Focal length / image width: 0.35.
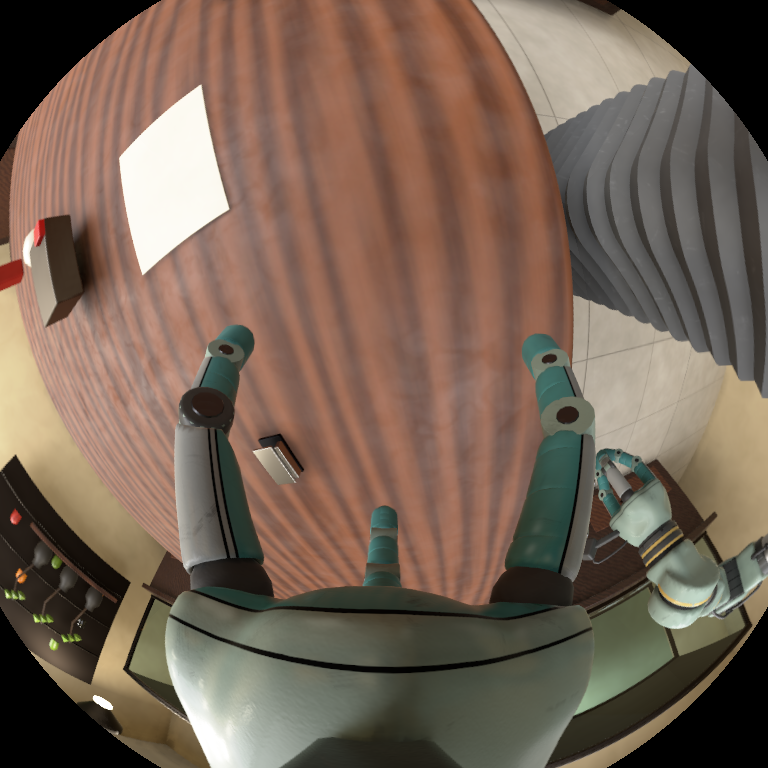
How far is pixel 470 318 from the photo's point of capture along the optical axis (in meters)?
0.223

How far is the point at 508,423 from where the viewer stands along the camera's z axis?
0.900 feet

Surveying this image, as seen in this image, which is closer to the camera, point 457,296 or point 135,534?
point 457,296

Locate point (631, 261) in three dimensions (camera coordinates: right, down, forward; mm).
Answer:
(300, -148, 200)

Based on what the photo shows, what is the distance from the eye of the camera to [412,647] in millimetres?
17

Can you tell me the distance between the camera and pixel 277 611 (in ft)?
0.075

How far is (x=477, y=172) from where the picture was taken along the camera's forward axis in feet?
0.533

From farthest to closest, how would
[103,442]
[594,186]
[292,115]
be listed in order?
[103,442] > [594,186] > [292,115]

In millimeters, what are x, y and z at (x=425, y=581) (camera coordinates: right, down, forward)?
(94, 446, 485)

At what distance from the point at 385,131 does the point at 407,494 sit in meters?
0.395

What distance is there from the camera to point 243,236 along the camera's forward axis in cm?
19.0

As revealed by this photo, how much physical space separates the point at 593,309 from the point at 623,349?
38.0 centimetres

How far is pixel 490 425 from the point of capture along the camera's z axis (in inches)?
10.86

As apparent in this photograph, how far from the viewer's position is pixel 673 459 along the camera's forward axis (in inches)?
61.57

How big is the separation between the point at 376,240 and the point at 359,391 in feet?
0.460

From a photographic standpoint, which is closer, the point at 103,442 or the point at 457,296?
the point at 457,296

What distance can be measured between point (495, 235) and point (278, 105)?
0.755 feet

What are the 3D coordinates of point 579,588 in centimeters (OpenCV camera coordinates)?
(124.8, 130.5, 101.9)

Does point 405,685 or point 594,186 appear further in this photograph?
point 594,186

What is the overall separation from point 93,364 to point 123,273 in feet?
0.656

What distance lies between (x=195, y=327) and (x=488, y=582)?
2.553 feet

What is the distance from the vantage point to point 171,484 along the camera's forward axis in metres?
0.364

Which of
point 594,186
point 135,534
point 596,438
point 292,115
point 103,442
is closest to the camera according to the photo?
point 292,115
